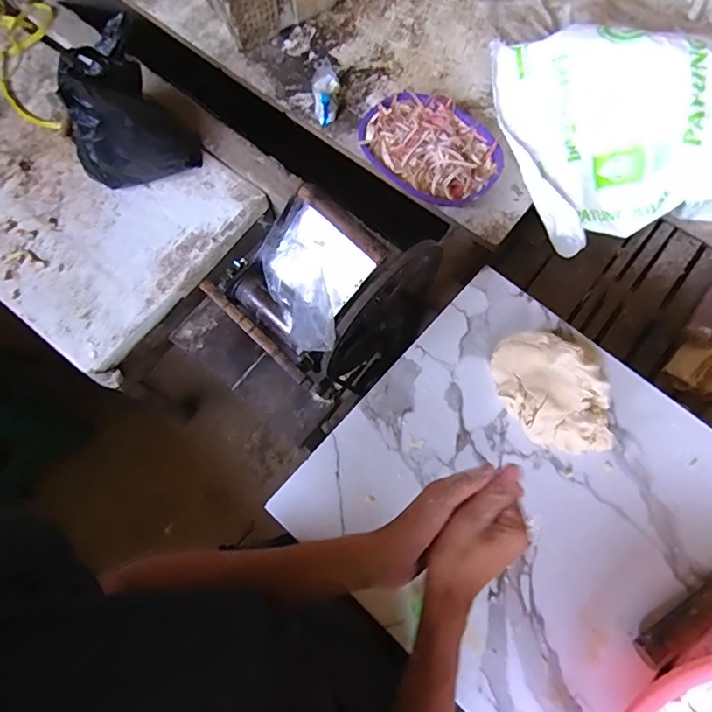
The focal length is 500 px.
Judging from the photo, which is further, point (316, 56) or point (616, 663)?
point (316, 56)

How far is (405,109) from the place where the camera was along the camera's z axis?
104.1 centimetres

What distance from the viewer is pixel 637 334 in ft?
3.750

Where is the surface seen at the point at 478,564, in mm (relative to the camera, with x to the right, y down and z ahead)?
(104, 176, 419)

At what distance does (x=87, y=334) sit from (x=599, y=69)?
1.115 metres

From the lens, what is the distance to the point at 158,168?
1.066 meters

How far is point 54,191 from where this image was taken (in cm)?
111.6

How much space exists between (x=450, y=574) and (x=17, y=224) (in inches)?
45.18

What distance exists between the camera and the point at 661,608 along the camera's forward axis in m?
0.626

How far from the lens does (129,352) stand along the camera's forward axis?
3.430 ft

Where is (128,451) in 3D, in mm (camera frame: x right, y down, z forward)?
(-700, 294, 1526)

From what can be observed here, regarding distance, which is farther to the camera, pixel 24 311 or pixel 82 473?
pixel 82 473

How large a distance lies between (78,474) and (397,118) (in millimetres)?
1329

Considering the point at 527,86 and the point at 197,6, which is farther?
the point at 197,6

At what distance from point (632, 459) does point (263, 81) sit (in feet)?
3.640

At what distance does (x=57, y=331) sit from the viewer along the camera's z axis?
1021mm

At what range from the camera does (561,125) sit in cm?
99.3

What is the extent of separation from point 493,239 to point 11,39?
1292mm

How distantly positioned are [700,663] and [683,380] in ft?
2.271

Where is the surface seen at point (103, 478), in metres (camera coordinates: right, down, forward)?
(-0.776, 0.378, 1.527)

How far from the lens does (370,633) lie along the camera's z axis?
22.81 inches

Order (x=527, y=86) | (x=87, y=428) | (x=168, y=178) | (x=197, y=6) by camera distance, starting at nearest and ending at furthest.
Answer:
(x=527, y=86), (x=168, y=178), (x=197, y=6), (x=87, y=428)

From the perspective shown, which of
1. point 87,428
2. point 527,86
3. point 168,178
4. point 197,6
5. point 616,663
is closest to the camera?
point 616,663
